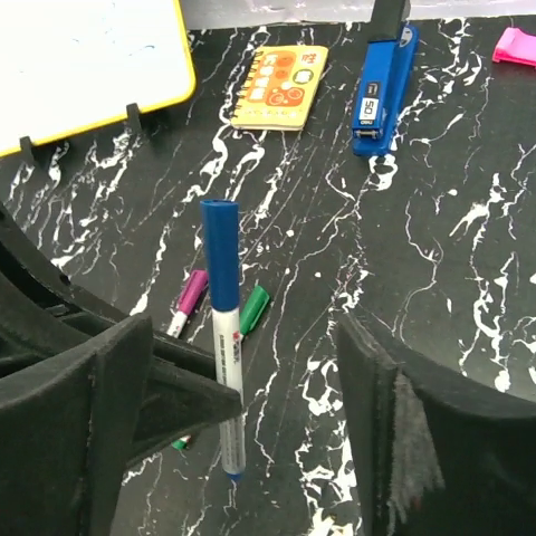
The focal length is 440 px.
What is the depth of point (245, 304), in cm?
36.9
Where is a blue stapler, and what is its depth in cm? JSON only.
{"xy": [392, 38], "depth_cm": 36.8}
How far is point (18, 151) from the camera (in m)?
0.525
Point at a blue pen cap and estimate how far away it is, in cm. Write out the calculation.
Position in the image: (220, 220)
Endpoints: (206, 256), (236, 254)
Span in pixels = √((236 − 206)² + (256 − 254)²) = 30 px
Actual span ≈ 1.0 cm
Distance from the camera = focal length × actual span ÷ span in pixels = 440 × 1.0 ÷ 30 = 14.7 cm
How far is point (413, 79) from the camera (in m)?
0.406
